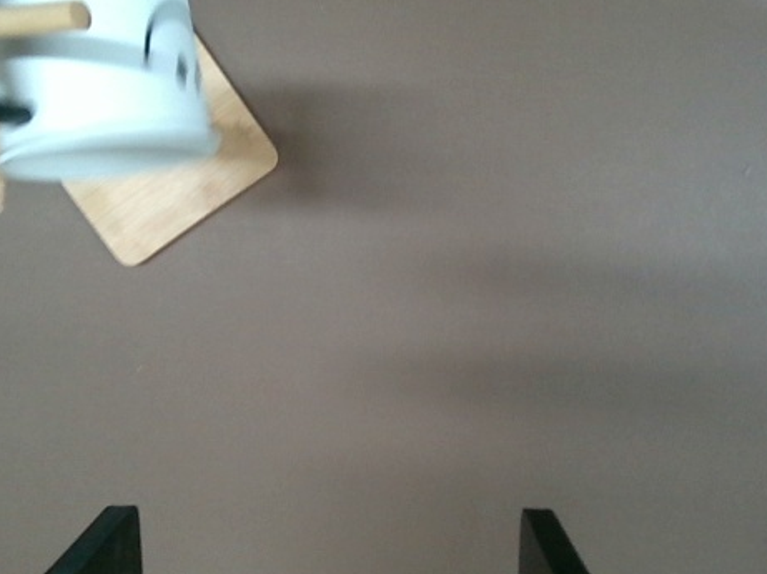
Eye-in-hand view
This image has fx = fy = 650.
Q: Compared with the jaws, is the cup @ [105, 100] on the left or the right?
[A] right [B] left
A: [B] left
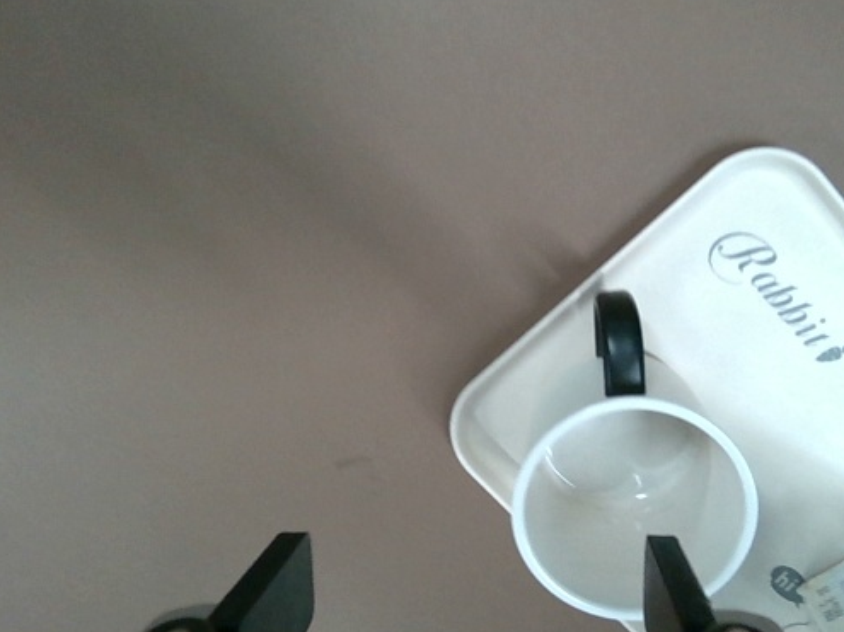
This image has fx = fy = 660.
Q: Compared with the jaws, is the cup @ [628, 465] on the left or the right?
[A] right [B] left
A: [A] right
